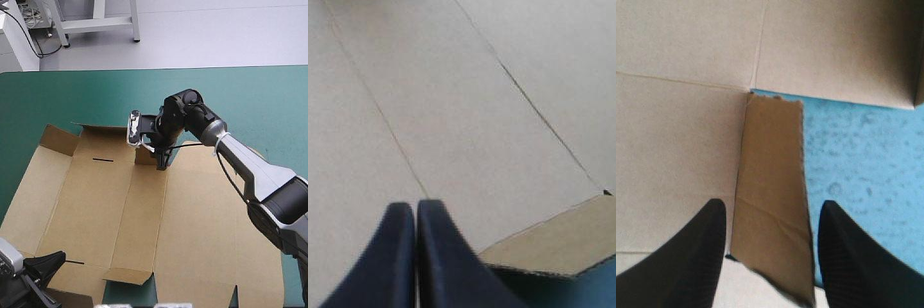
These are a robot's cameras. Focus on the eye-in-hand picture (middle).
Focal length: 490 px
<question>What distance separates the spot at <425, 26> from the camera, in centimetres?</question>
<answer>Approx. 36.7 cm.</answer>
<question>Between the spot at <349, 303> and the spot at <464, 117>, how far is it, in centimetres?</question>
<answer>Approx. 25.7 cm.</answer>
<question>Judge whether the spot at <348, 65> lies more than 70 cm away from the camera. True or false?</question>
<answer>False.</answer>
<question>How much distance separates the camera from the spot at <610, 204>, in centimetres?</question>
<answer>Approx. 29.0 cm.</answer>
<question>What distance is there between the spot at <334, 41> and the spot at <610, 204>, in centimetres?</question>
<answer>Approx. 20.9 cm.</answer>
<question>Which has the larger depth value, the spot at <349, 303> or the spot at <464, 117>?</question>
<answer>The spot at <464, 117>.</answer>
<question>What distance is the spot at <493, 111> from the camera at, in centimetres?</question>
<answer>Approx. 33.6 cm.</answer>
